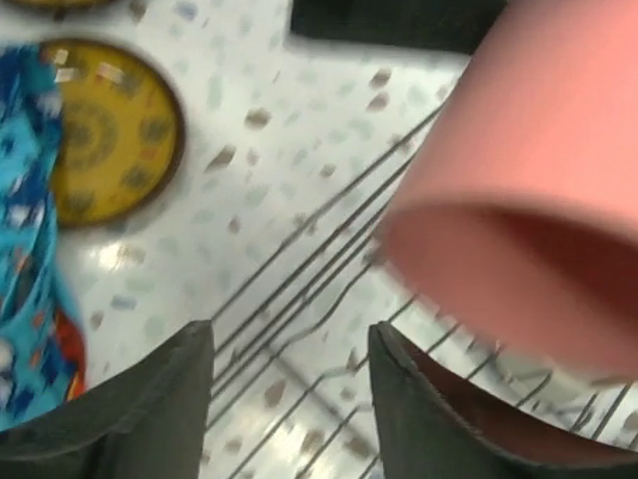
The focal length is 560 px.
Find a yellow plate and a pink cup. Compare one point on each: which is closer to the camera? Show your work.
Yellow plate: at (123, 121), depth ≈ 40.0 cm
Pink cup: at (542, 142), depth ≈ 9.6 cm
Compare the depths: 9.6 < 40.0
Closer to the camera: pink cup
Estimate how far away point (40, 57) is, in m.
0.354
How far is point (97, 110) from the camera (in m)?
0.399
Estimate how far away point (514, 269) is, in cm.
13.6
